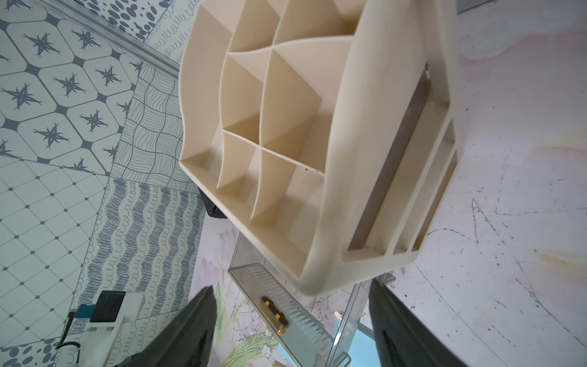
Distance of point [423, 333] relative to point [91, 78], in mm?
740 millimeters or so.
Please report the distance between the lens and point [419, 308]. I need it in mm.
That's 270 millimeters.
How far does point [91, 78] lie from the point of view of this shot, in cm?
Around 50.2 centimeters.
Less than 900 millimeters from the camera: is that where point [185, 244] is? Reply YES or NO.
YES.
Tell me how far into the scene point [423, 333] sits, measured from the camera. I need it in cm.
I'd say 6.5 centimeters.
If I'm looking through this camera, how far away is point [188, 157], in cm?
Its depth is about 22.7 centimeters.
